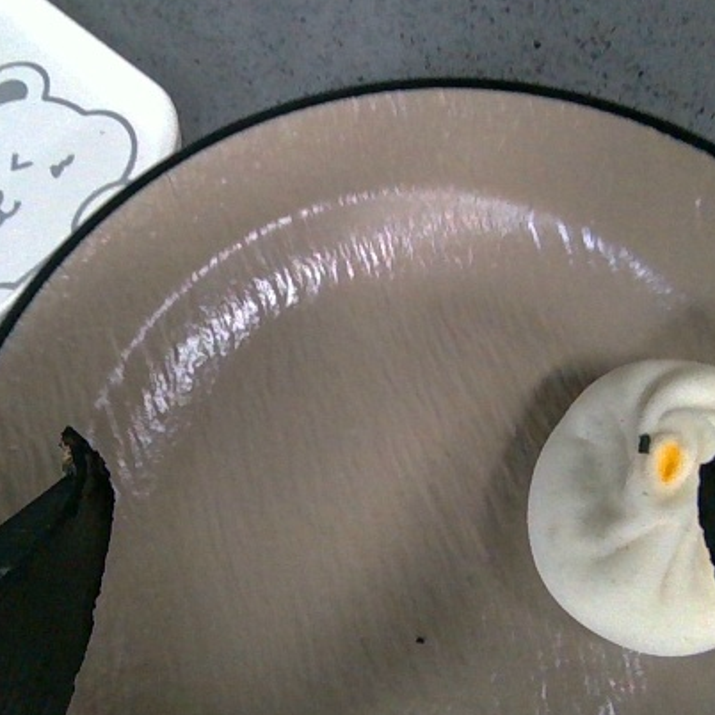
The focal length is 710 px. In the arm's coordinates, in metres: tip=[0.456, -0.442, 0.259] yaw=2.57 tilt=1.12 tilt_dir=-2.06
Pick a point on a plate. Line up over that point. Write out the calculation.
Plate: pixel (321, 342)
Where the gripper would land: (420, 604)
Offset right in the image ~ -0.022 m
Offset up in the image ~ 0.064 m
Image right, in the arm's axes = (cos(yaw), sin(yaw)) = (cos(2.57), sin(2.57)) = (-0.841, 0.541)
Image up, in the arm's axes = (-sin(yaw), cos(yaw)) = (-0.541, -0.841)
Move = offset right * image right + offset up * image up = -0.022 * (-0.841, 0.541) + 0.064 * (-0.541, -0.841) = (-0.016, -0.066) m
New position = tip + move = (0.456, -0.442) + (-0.016, -0.066) = (0.440, -0.508) m
Length of the move = sqrt((-0.016)**2 + (-0.066)**2) = 0.068 m
Lined up already (within 0.02 m)? 0.068 >= 0.02, so no
